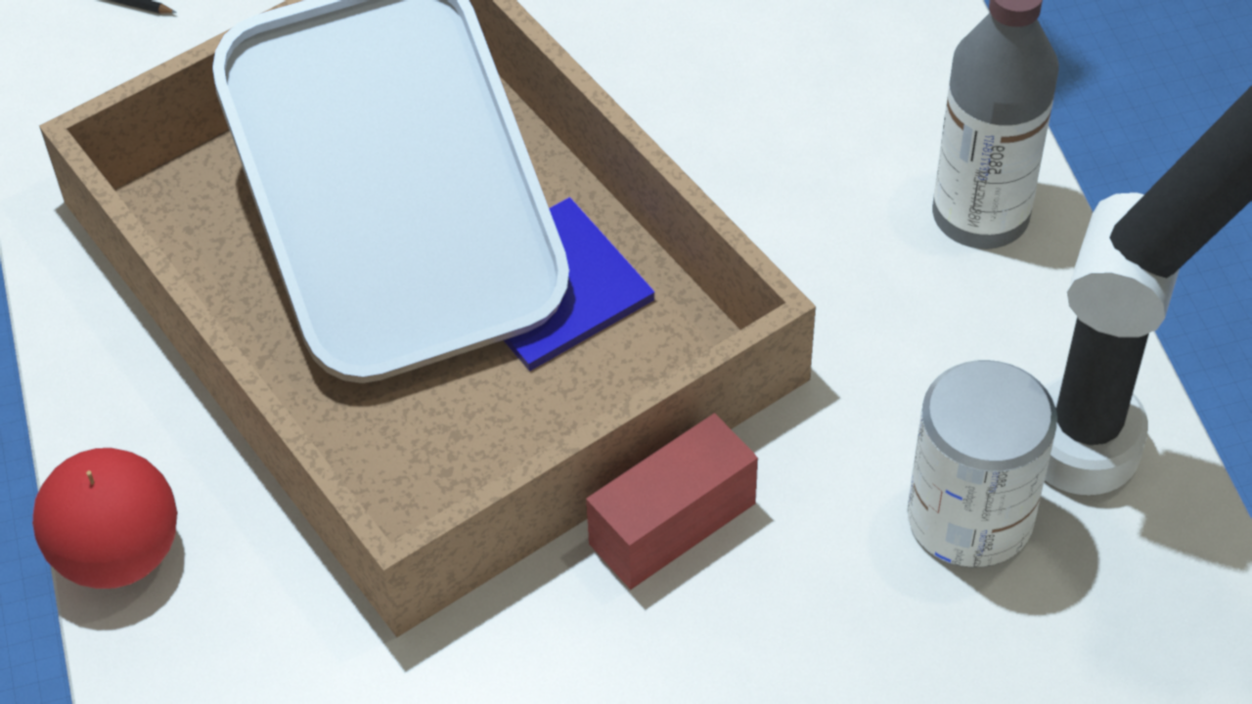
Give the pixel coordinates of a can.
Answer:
(980, 462)

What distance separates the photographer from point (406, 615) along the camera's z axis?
1332 mm

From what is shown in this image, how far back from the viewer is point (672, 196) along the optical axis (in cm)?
144.6

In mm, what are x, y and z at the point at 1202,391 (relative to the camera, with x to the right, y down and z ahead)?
(563, 39, 2311)

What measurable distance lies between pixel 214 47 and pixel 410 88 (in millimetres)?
135

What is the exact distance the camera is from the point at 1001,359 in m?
1.450

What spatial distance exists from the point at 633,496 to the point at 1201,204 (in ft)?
1.179

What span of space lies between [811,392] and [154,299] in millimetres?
405

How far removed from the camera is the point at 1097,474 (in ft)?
4.492

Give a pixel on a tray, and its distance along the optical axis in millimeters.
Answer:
(389, 181), 1463 millimeters

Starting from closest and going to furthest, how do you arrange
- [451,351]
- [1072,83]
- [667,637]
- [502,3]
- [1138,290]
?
1. [1138,290]
2. [667,637]
3. [451,351]
4. [502,3]
5. [1072,83]

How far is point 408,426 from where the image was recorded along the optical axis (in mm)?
1424

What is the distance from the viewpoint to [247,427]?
55.11 inches

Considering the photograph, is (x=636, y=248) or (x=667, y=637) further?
(x=636, y=248)

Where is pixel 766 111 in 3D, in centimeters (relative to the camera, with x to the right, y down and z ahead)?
(9.3, -16.0, 157.1)

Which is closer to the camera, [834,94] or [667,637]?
[667,637]

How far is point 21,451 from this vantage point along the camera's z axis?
229.3 cm

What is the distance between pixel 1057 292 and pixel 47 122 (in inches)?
25.21

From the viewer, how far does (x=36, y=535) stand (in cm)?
133.1
